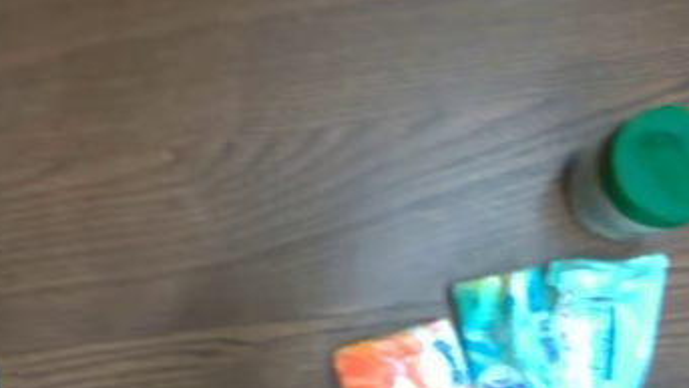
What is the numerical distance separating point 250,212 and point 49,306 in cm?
14.3

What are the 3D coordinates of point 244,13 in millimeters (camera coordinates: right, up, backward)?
(-72, 130, -462)

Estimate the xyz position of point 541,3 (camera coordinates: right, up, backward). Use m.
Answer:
(0.141, 0.137, -0.460)

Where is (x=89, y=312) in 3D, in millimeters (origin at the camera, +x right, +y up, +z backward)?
(-165, -76, -426)

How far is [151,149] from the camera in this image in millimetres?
446

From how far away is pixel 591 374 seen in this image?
0.39 m

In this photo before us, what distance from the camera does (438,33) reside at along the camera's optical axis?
0.46 m

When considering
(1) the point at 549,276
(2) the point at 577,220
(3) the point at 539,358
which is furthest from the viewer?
(2) the point at 577,220

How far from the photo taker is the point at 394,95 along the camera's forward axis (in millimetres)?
449

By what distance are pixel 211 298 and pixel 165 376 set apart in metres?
0.06

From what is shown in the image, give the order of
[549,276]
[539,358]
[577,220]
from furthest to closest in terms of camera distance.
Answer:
[577,220], [549,276], [539,358]

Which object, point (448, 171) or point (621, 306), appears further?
point (448, 171)

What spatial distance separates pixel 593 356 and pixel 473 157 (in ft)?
0.47

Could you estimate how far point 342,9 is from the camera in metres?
0.46

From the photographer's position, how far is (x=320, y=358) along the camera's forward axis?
1.375 feet

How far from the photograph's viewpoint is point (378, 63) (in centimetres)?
45.4

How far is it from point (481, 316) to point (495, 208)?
77 mm

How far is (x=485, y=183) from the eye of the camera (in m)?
0.44

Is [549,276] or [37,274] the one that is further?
[37,274]

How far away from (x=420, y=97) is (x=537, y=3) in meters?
0.11

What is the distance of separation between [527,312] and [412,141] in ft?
0.44

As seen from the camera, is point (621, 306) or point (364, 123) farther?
point (364, 123)

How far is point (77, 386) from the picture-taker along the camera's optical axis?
0.42m
